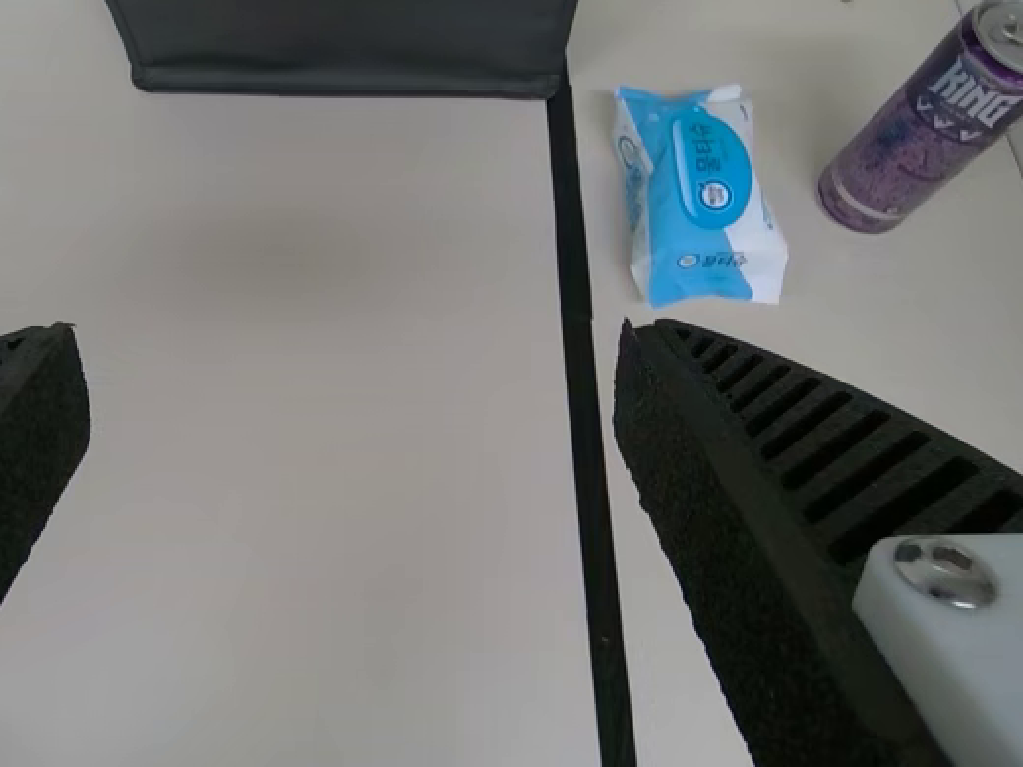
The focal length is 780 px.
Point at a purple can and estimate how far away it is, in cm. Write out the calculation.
Location: (937, 118)
Endpoints: (906, 81), (983, 151)
Span in pixels = sqrt((983 - 906)^2 + (151 - 81)^2) = 104 px
True span: about 5.4 cm
Depth = focal length * true span / span in pixels = 780 * 5.4 / 104 = 40.5 cm
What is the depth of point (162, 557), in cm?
40.8
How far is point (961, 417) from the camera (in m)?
0.45
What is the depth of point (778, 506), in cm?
7.5
